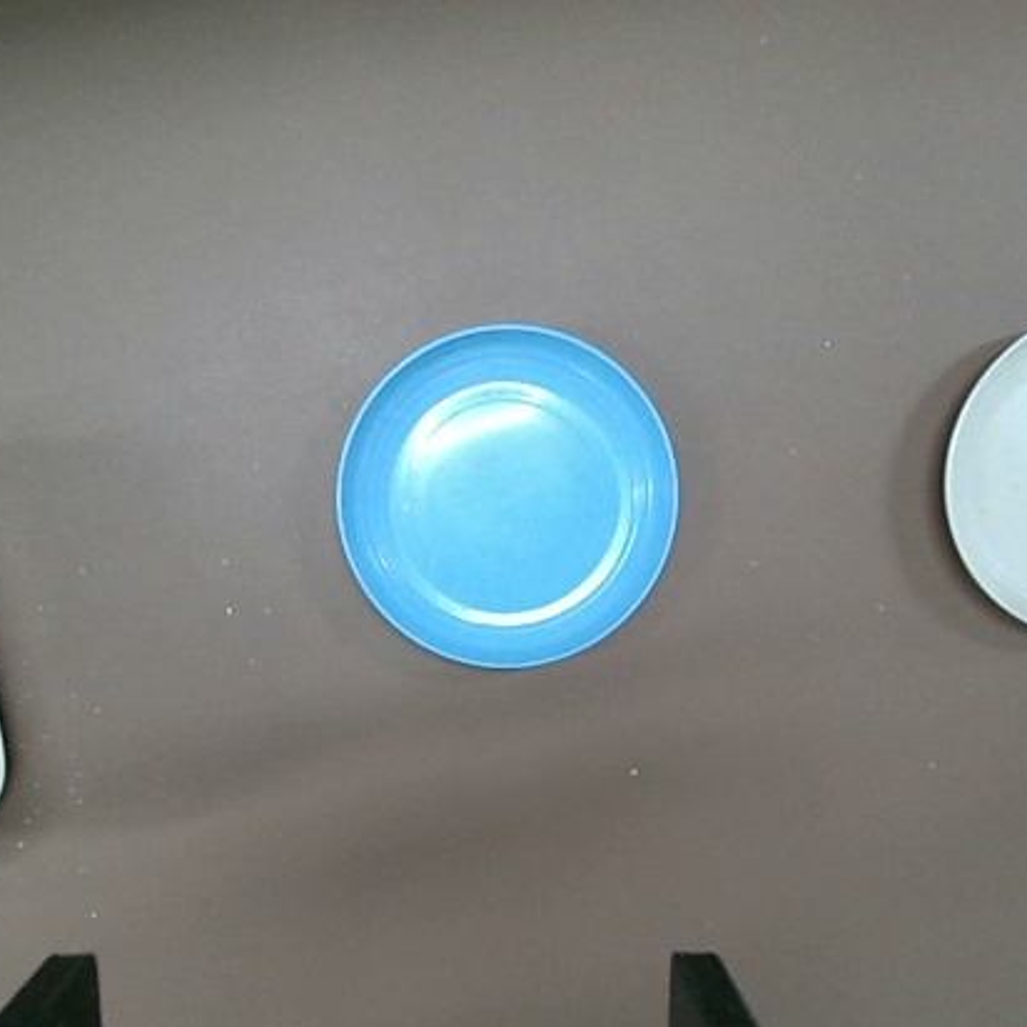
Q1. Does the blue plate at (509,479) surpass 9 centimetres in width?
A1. yes

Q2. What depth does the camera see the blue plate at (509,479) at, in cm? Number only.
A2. 57.3

